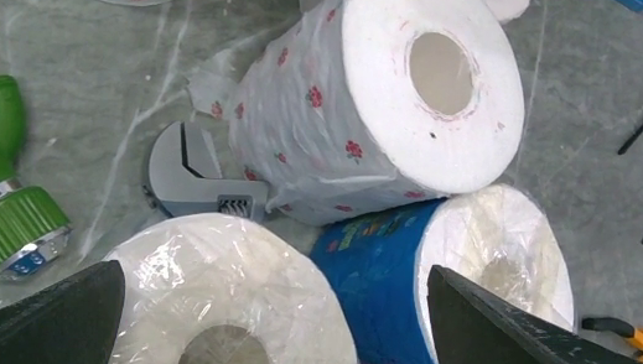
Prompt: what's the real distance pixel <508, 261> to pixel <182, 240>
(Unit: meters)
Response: 0.163 m

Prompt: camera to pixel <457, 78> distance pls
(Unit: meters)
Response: 0.253 m

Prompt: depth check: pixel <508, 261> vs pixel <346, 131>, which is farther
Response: pixel <508, 261>

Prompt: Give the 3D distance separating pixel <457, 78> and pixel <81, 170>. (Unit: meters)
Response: 0.187 m

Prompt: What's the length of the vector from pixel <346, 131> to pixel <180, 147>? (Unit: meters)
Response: 0.099 m

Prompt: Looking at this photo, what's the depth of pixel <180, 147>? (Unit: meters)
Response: 0.277 m

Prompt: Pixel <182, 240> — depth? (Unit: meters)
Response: 0.175 m

